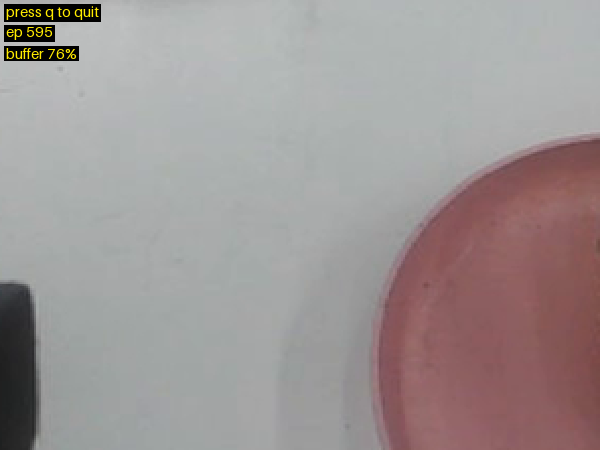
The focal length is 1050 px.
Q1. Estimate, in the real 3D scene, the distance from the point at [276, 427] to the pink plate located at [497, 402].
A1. 7.6 cm

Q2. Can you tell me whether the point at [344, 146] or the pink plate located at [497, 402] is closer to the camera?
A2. The pink plate located at [497, 402]

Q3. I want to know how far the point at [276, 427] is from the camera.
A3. 37.6 cm

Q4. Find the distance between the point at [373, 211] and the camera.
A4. 42.7 cm

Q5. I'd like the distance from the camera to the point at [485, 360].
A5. 37.6 cm

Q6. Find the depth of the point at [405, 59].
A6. 47.6 cm

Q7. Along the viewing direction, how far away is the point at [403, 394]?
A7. 36.8 cm

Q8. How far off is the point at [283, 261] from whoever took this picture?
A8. 41.5 cm

